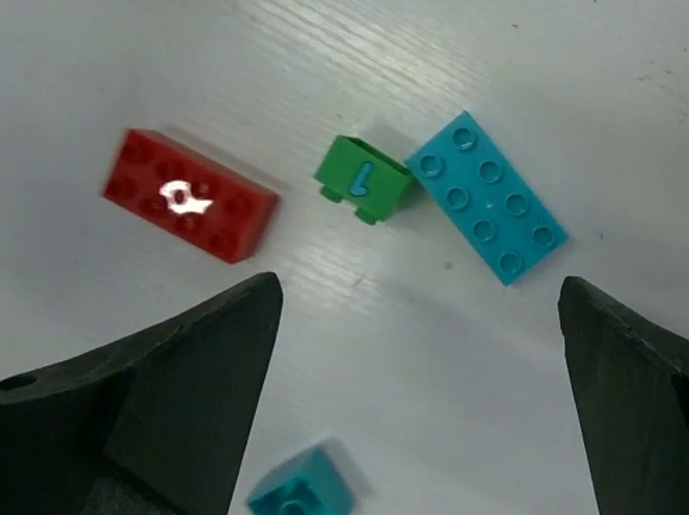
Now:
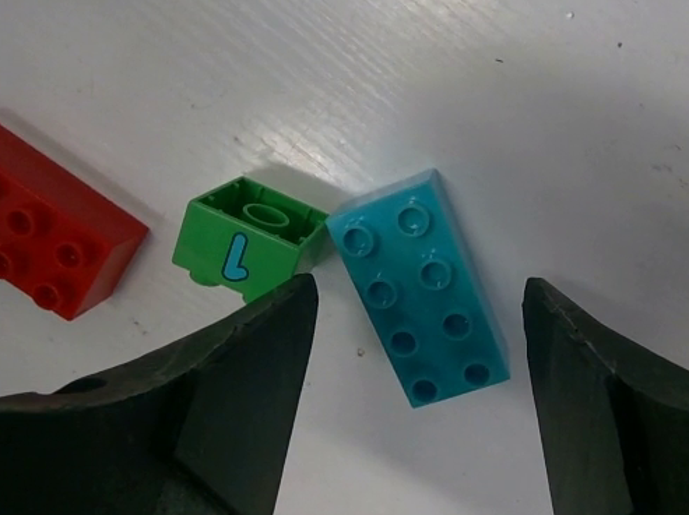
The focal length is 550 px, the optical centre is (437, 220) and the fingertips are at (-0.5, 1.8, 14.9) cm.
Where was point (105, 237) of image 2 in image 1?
[255, 194]
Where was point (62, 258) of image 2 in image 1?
[229, 210]
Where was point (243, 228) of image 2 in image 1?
[371, 158]
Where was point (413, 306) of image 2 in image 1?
[486, 199]
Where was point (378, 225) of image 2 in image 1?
[441, 150]
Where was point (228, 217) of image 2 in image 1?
[361, 148]
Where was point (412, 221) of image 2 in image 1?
[464, 137]
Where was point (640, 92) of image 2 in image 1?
[617, 29]
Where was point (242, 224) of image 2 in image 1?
[370, 155]
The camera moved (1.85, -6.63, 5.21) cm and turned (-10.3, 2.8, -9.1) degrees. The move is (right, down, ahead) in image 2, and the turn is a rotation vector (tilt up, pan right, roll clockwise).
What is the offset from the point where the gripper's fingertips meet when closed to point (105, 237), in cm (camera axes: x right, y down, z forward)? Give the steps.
Same point in image 1: (255, 194)
Lens distortion: small
Without the rotation = (255, 194) rotated by (10.3, -2.8, 9.1) degrees = (234, 59)
Parallax in y = 59 - 237 = -178 px
Pixels from centre = 59 - 220 = -161 px
Depth = (focal length × move down - pixels from centre × move ahead) / parallax = (550 × (-6.63) - (-161) × 5.21) / (-178) = (-3646.5 - (-838.81)) / (-178) = -2807.69 / (-178) = 15.8 cm
Right of the camera = (x - centre x) × depth / focal length = (105 - 437) × 15.8 / 550 = -9.5 cm
Down from the camera = (y - centre y) × depth / focal length = (237 - 220) × 15.8 / 550 = 0.5 cm
From the fingertips = (right, down, depth) - fingertips = (-9.5, 0.5, 15.8) - (-0.5, 1.8, 14.9) = (-9.0, -1.3, 0.9) cm
Would closing now pinch that exact spot? no
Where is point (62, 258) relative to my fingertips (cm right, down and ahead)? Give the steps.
Same point in image 1: (229, 210)
Lens distortion: small
Without the rotation = (229, 210) rotated by (10.3, -2.8, 9.1) degrees = (204, 72)
Parallax in y = 72 - 258 = -186 px
Pixels from centre = 72 - 220 = -148 px
Depth = (focal length × move down - pixels from centre × move ahead) / parallax = (550 × (-6.63) - (-148) × 5.21) / (-186) = (-3646.5 - (-771.08)) / (-186) = -2875.42 / (-186) = 15.5 cm
Right of the camera = (x - centre x) × depth / focal length = (62 - 437) × 15.5 / 550 = -10.6 cm
Down from the camera = (y - centre y) × depth / focal length = (258 - 220) × 15.5 / 550 = 1.1 cm
From the fingertips = (right, down, depth) - fingertips = (-10.6, 1.1, 15.5) - (-0.5, 1.8, 14.9) = (-10.1, -0.7, 0.6) cm
Would closing now pinch that exact spot? no
